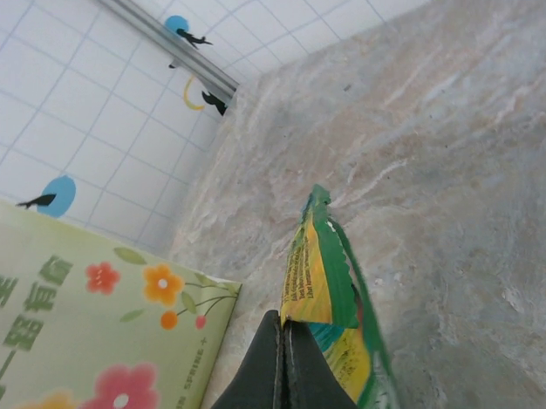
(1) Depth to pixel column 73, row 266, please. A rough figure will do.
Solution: ~28cm.
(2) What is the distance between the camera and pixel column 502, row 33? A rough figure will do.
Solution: ~27cm.
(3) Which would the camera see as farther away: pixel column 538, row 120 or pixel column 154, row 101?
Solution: Pixel column 154, row 101.
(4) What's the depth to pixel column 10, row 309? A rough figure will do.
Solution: ~25cm.
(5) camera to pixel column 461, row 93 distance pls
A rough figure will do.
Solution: ~28cm.
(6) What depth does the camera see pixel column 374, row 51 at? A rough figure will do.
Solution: ~40cm.
